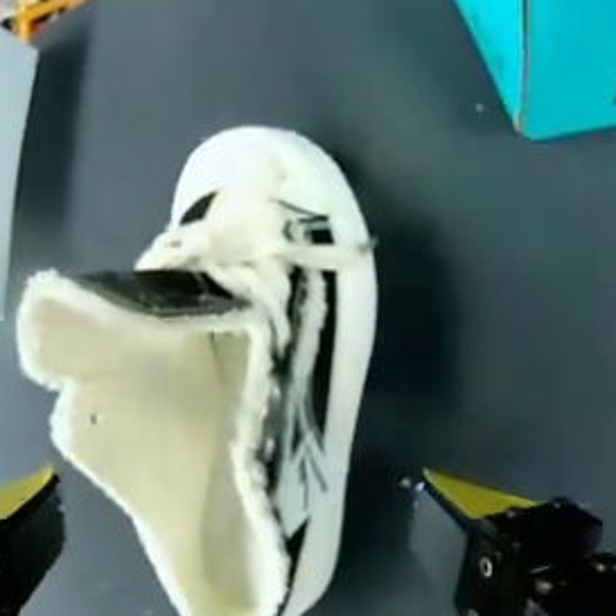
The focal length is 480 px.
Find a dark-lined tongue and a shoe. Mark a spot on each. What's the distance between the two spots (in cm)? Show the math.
Dark-lined tongue: pixel (163, 292), depth ≈ 15.1 cm
Shoe: pixel (204, 366), depth ≈ 23.9 cm
Gap in the image plane ≈ 3.4 cm
Depth gap = 23.9 − 15.1 = 8.8 cm
Total distance = √(gap in the image plane² + depth gap²) = √(3.4² + 8.8²) = 9.4 cm
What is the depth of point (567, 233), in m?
0.19
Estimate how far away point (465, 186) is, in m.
0.21
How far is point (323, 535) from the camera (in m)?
0.20
